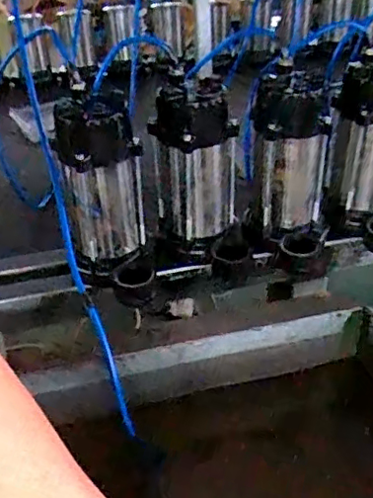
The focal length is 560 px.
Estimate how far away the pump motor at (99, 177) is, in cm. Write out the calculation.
Edge pixels: (85, 93), (123, 257)
Actual size ≈ 21.1 cm
Size in pixels = sqrt((123 - 85)^2 + (257 - 93)^2) = 168 px
Distance from the camera = focal length * actual size / size in pixels = 560 * 21.1 / 168 = 70.3 cm
